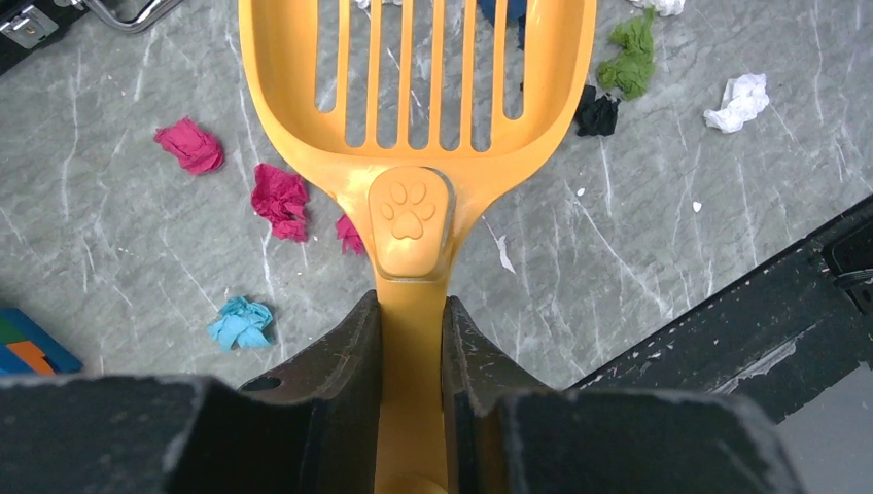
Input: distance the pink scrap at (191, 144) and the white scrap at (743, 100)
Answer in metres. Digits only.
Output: 0.450
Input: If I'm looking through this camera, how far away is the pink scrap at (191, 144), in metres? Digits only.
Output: 0.324
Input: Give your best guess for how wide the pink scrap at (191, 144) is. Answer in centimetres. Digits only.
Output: 2.7
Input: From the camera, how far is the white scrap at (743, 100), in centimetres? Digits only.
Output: 37.7
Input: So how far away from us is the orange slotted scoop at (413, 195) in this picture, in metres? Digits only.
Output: 0.113
